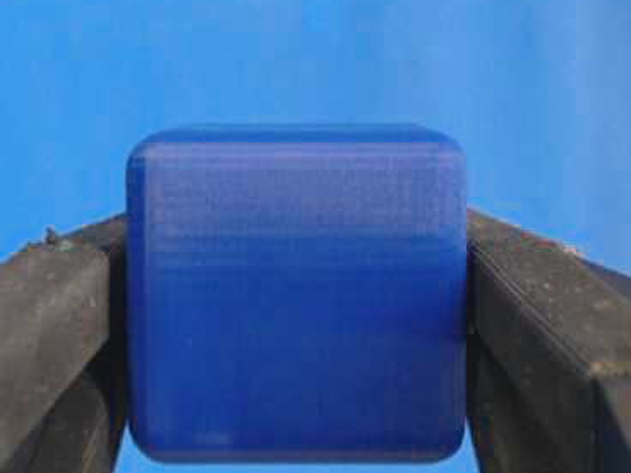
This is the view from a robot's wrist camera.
Find the depth of the blue block @ <294, 290>. (Unit: cm)
13.6 centimeters
Camera-to-pixel <100, 307> range? (Unit: cm)
13.7 centimeters
For my depth test, please say which of pixel <487, 232> and pixel <554, 185> is the farther object.
pixel <554, 185>
